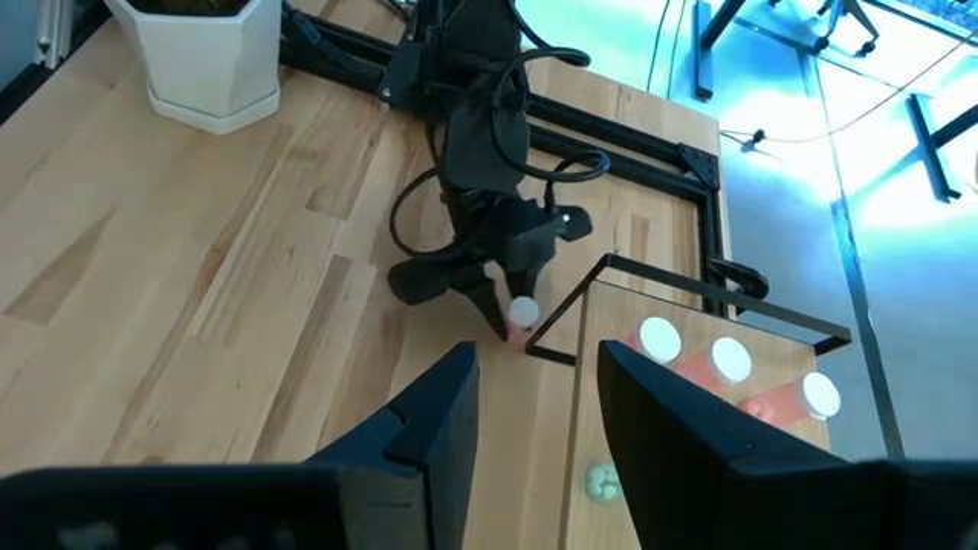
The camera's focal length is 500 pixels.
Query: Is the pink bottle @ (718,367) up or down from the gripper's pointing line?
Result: Shift down.
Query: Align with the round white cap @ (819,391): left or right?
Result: Hmm, right.
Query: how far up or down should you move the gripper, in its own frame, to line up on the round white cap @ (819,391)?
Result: Shift 11.7 centimeters down.
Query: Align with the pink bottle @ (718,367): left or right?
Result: Hmm, right.
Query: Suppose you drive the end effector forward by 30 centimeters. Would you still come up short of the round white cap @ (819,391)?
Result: No.
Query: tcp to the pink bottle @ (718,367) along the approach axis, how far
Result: Approx. 15.8 centimeters.
